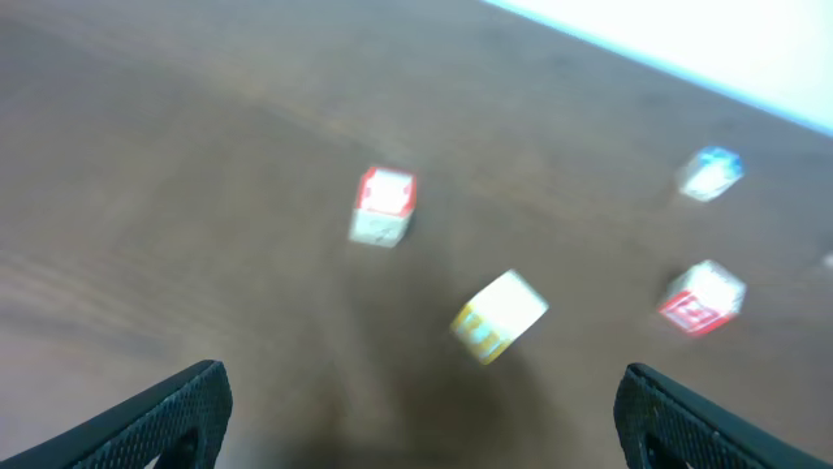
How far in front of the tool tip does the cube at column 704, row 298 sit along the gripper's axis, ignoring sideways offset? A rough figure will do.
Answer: Approx. 15 cm.
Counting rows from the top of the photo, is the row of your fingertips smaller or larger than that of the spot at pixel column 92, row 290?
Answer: The row number is larger for the fingertips.
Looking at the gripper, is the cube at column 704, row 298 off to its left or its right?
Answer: The answer is right.
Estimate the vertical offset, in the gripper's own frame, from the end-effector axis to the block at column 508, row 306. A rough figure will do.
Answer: It's 6 cm down.
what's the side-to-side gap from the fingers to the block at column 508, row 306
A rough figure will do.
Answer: My estimate is 5 cm right.
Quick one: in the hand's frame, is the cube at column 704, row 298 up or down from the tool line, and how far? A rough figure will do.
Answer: It's 8 cm down.
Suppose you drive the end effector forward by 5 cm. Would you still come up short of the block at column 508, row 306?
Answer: Yep
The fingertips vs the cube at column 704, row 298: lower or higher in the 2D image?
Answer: The fingertips are lower in the 2D image.
